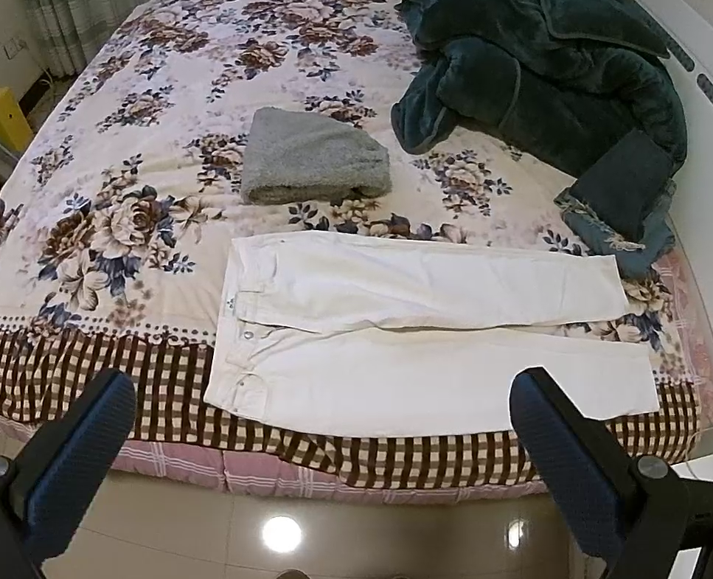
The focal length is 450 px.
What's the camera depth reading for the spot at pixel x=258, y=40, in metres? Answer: That's 1.253 m.
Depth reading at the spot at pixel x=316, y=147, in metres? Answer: It's roughly 0.883 m from the lens.
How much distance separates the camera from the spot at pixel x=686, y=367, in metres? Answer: It's about 0.745 m away.
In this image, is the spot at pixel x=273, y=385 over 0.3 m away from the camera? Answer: yes
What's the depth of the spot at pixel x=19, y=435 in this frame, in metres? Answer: I'd estimate 0.729 m.
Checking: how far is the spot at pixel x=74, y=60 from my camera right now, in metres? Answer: I'd estimate 1.754 m.
